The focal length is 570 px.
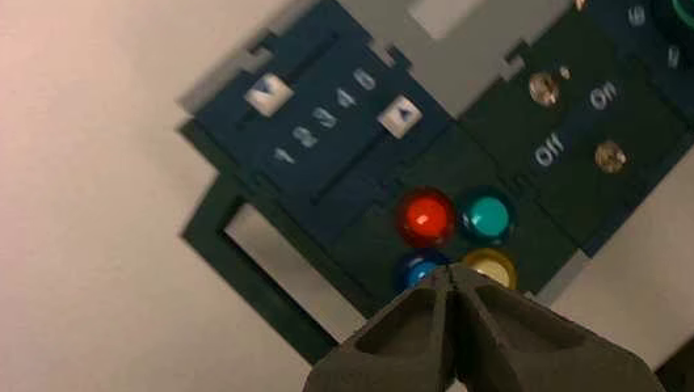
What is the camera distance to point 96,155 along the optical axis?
38.9 centimetres

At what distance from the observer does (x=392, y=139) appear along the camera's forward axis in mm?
305

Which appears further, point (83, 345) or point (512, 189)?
point (83, 345)

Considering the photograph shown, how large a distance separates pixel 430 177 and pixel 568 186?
0.078 m

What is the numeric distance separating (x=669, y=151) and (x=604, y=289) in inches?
4.73

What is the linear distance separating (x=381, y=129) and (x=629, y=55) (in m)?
0.150

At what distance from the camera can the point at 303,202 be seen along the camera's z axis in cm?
30.3

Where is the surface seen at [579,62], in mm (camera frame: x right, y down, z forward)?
(132, -76, 309)

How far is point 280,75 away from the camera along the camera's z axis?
307mm

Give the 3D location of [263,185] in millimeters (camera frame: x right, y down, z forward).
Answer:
(-43, -6, 304)

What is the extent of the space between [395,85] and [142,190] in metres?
0.187

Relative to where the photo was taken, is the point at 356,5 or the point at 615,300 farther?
the point at 615,300

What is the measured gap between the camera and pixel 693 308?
385 millimetres

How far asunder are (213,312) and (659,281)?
31.0 cm

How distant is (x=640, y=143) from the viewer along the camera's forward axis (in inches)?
12.08

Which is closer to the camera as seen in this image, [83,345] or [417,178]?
[417,178]

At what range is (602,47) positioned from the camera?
1.016 feet

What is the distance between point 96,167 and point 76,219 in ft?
0.117

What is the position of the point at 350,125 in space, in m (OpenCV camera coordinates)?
(0.003, -0.038, 0.306)

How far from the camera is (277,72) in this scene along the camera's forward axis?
307 mm

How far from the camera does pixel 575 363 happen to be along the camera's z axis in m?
0.081
